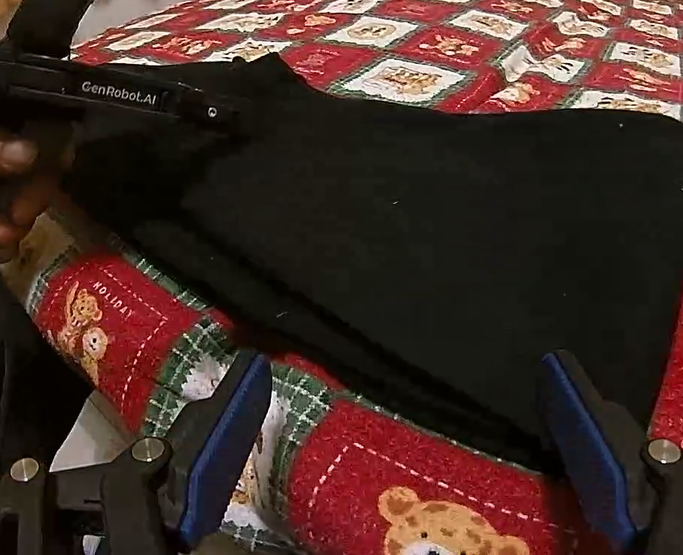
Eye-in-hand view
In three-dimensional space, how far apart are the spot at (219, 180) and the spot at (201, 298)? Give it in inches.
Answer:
Approx. 2.4 in.
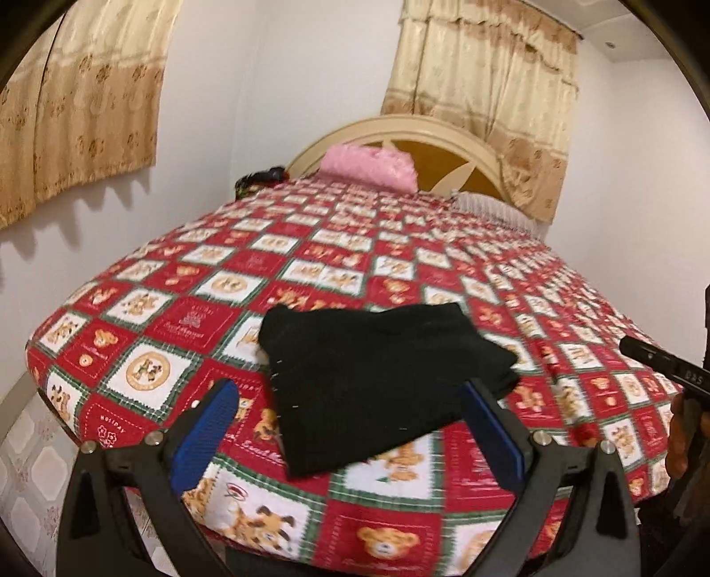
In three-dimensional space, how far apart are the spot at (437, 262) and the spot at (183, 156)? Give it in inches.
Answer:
Approx. 61.2 in.
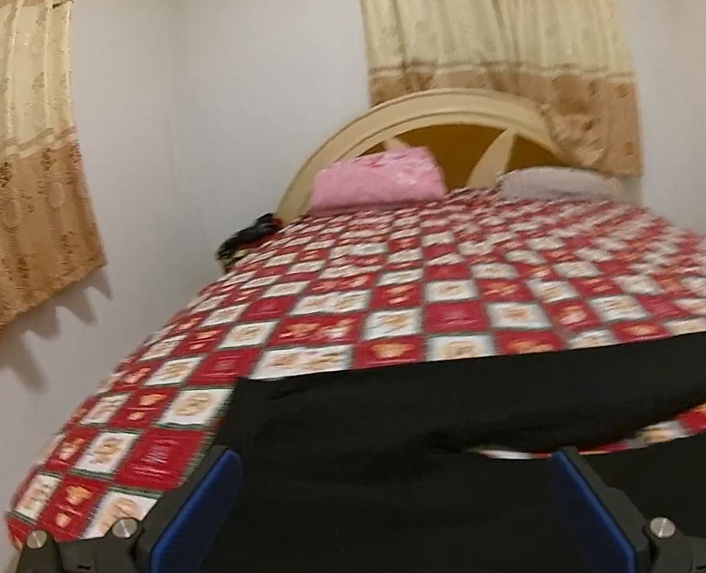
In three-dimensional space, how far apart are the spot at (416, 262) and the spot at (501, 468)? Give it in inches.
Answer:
Approx. 23.2 in.
